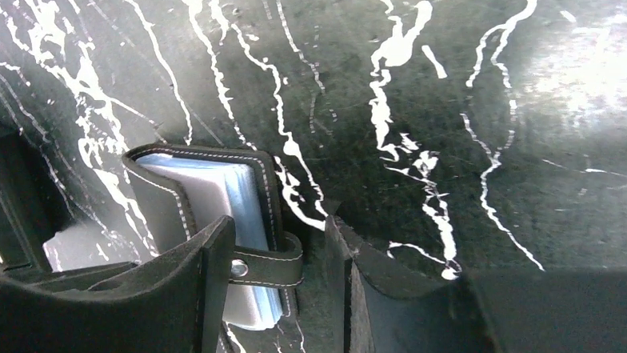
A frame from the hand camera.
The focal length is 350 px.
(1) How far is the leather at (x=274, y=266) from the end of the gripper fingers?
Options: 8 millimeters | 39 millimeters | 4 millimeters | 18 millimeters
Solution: 18 millimeters
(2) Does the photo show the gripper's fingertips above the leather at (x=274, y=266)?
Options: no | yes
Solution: yes
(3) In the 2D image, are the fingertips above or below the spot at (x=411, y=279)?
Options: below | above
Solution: above
